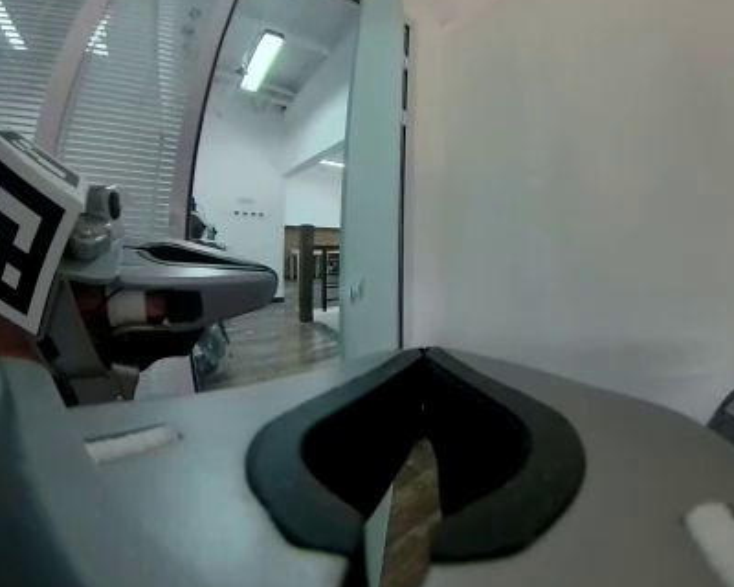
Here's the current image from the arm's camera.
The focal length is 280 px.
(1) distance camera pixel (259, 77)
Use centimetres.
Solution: 222.6 centimetres
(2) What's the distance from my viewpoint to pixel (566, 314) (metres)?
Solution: 0.872 metres
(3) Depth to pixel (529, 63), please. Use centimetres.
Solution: 75.0 centimetres
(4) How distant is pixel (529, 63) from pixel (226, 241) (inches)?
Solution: 149.6 inches
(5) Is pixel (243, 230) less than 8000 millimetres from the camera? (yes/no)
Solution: Yes
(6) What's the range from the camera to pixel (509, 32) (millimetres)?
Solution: 776 millimetres
